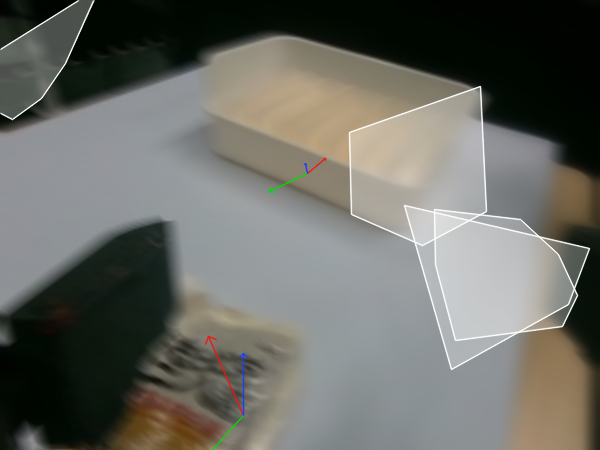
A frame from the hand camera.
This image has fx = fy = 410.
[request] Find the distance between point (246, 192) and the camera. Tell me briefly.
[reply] Roughly 37.4 centimeters.
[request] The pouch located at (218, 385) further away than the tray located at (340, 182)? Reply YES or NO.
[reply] NO
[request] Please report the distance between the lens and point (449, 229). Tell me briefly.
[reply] It's about 35.4 centimeters away.
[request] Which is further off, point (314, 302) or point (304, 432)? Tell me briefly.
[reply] The farther one is point (314, 302).
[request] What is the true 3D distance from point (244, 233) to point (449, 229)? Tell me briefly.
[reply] My estimate is 17.8 centimeters.
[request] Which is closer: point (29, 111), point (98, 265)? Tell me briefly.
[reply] It's point (98, 265).
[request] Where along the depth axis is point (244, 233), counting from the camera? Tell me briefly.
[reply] That's 33.1 centimeters.
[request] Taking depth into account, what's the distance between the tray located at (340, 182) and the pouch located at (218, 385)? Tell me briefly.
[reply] About 19.2 centimeters.
